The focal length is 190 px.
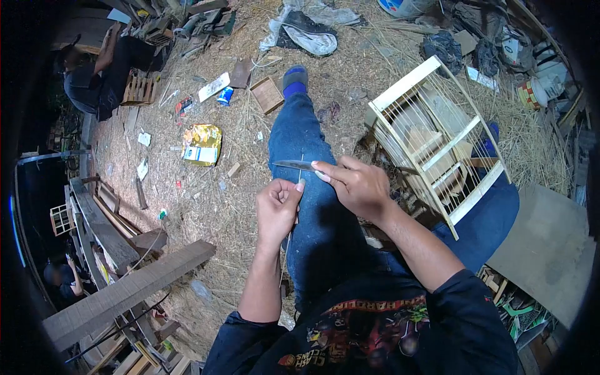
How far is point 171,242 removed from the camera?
1.019 meters

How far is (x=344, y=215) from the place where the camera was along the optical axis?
16.44 inches

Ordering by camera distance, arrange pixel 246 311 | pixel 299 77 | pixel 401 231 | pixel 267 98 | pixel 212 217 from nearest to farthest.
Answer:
pixel 401 231, pixel 246 311, pixel 299 77, pixel 267 98, pixel 212 217

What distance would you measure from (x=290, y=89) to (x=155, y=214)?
4.063 feet

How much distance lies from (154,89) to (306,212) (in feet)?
5.135

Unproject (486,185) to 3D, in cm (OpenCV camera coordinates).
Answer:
(39.4, -1.7, 28.5)

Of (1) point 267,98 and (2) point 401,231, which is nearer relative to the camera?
(2) point 401,231

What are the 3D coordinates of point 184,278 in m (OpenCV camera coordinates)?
(-0.866, 0.603, 1.062)

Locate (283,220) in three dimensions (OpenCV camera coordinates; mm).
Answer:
(-41, 46, 320)

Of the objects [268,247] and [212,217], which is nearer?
[268,247]

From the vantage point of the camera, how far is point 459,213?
1.030ft

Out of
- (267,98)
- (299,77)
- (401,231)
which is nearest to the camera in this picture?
(401,231)

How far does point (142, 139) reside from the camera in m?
1.046

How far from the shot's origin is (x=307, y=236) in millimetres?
380

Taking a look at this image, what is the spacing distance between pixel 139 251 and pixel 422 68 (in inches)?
55.94

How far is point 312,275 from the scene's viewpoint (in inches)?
15.81

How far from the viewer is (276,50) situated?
2.344 ft

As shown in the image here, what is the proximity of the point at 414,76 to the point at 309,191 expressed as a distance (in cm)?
32.4

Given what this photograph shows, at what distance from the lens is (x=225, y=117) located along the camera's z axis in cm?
87.2

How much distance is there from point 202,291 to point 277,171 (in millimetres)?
1110

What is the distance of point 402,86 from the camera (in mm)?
305

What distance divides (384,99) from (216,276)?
1.162 metres

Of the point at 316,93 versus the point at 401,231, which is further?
the point at 316,93
